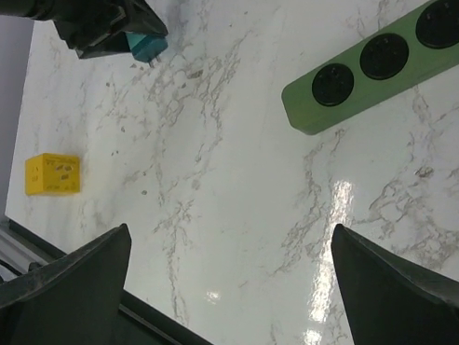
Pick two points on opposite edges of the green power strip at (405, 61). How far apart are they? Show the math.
Actual size: about 5.1 cm
Opposite edges: (388, 26), (417, 83)
Size in pixels = sqrt((417 - 388)^2 + (83 - 26)^2) = 64 px
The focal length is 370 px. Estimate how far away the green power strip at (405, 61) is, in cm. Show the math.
Distance = focal length * actual size / size in pixels = 370 * 5.1 / 64 = 29.5 cm
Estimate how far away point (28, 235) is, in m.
0.69
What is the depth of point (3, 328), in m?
0.07
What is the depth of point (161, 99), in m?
0.48
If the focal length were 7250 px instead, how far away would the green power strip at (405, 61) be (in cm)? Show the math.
Distance = focal length * actual size / size in pixels = 7250 * 5.1 / 64 = 577.7 cm
